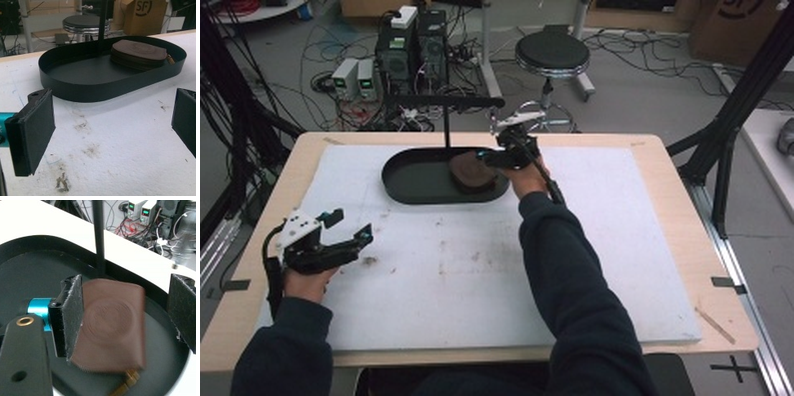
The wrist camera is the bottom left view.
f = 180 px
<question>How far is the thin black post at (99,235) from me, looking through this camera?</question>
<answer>Roughly 0.199 meters.</answer>
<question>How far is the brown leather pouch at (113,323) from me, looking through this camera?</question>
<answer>Roughly 0.182 meters.</answer>
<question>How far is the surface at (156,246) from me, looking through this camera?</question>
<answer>Roughly 1.331 meters.</answer>
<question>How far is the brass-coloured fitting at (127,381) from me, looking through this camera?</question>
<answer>Roughly 0.170 meters.</answer>
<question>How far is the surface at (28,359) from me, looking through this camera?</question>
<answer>Roughly 0.056 meters.</answer>
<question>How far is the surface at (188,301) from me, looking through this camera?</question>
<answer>Roughly 0.091 meters.</answer>
